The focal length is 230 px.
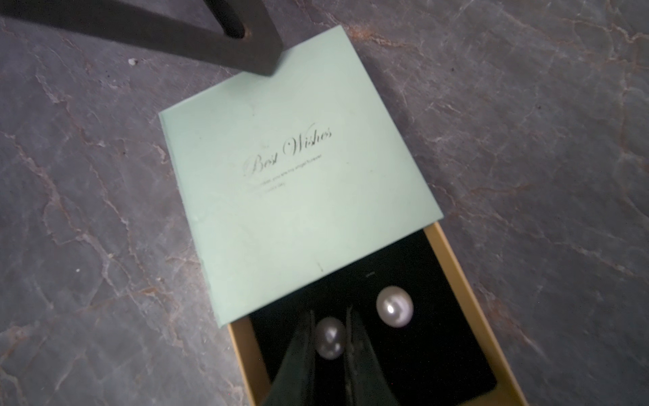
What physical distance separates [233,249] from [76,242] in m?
0.12

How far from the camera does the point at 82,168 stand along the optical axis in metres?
0.14

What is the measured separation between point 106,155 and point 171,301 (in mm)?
97

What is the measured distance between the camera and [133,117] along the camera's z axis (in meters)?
0.15

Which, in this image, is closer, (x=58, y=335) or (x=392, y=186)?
(x=392, y=186)

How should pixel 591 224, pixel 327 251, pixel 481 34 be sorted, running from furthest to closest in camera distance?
pixel 481 34 > pixel 591 224 > pixel 327 251

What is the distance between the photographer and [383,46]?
0.14 m

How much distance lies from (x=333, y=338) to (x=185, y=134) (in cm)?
10.8

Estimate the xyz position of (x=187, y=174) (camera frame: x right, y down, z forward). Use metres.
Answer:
(-0.062, -0.010, 0.102)

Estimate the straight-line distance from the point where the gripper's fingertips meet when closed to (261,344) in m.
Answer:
0.03

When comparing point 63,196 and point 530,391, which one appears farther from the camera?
point 63,196

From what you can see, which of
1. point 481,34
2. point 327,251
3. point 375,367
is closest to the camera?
point 375,367

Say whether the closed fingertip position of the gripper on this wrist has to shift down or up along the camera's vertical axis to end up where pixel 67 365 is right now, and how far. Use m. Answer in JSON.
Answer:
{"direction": "down", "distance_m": 0.033}

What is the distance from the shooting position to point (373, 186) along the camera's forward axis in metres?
0.09

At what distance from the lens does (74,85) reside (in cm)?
15.7

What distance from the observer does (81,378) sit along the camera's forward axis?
4.73 inches

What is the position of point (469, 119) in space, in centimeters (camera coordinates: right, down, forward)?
(7.8, -3.9, 12.3)

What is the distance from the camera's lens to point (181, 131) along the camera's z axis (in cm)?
10.6

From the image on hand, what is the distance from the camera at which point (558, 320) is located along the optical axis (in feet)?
0.34

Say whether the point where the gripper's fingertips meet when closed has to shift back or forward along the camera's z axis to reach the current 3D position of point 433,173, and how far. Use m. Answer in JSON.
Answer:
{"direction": "forward", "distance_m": 0.025}

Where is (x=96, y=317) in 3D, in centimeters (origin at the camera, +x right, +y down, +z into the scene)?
(-12.7, 6.1, 12.5)

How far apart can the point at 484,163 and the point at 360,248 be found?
83 millimetres

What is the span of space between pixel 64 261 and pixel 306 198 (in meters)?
0.15

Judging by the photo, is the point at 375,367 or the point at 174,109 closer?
the point at 375,367

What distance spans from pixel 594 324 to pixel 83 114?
304 mm

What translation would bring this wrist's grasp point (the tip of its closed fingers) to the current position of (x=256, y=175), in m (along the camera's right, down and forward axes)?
(-0.031, -0.060, 0.004)

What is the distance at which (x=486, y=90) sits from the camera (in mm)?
125
